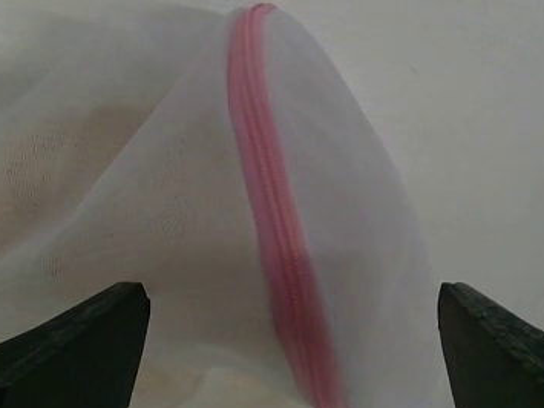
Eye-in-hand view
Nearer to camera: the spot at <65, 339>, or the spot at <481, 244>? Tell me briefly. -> The spot at <65, 339> is in front.
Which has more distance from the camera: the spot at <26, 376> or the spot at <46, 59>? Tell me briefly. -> I'd go with the spot at <46, 59>.
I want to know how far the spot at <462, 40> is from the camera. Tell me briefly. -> I'd estimate 0.299 m.
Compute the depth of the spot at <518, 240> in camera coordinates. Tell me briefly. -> Looks like 0.337 m.
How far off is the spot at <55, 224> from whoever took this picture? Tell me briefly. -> About 0.237 m.
